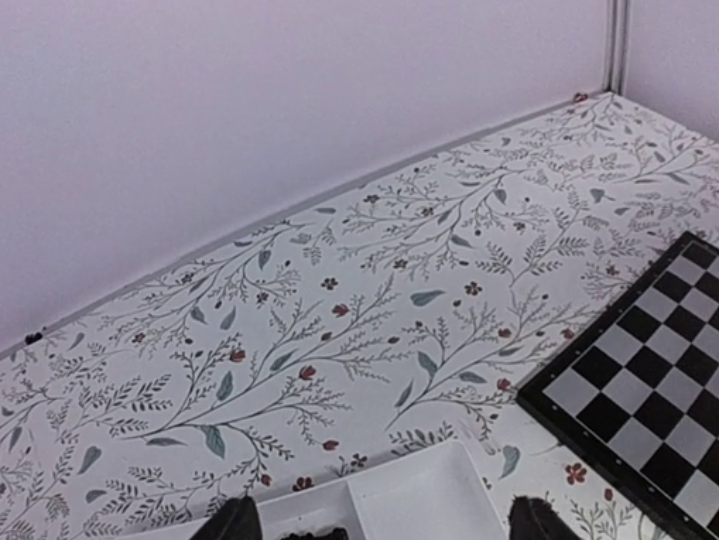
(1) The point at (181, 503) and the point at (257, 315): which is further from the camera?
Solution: the point at (257, 315)
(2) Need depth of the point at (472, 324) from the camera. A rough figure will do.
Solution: 415 mm
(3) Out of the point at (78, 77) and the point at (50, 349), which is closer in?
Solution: the point at (78, 77)
